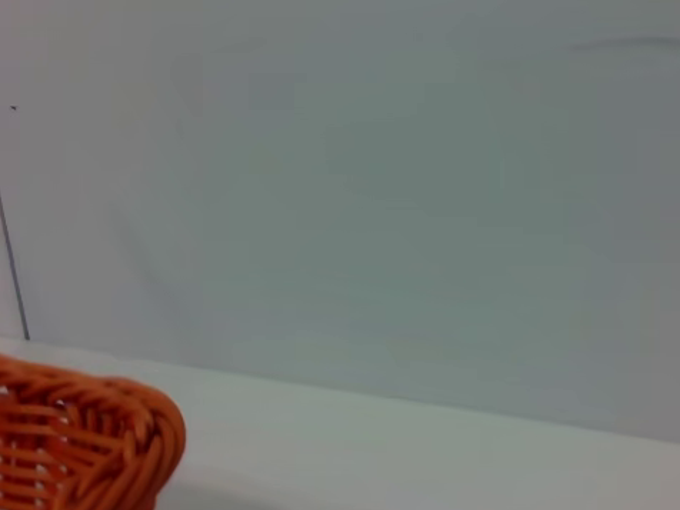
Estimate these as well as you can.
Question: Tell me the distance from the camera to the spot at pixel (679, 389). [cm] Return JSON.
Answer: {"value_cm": 49.0}

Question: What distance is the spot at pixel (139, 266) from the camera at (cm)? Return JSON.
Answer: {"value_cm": 63.9}

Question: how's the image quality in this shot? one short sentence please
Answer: it's soft and a bit blurry, with dull, dim lighting.

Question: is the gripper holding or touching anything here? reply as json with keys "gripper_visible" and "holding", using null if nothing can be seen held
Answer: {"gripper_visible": false, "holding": null}

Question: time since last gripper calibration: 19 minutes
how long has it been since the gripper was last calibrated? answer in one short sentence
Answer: it's been 19 minutes since the last calibration.

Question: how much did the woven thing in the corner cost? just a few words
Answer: can't tell from the photo

